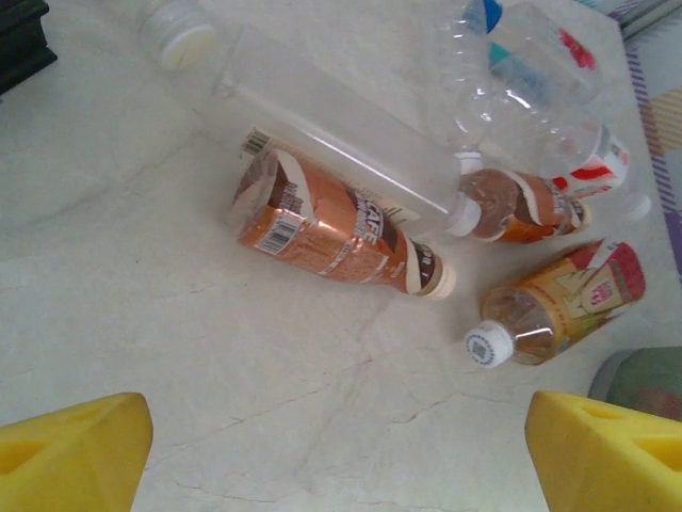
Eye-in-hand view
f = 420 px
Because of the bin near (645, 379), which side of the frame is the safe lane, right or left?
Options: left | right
left
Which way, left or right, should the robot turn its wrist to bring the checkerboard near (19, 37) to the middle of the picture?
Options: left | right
left
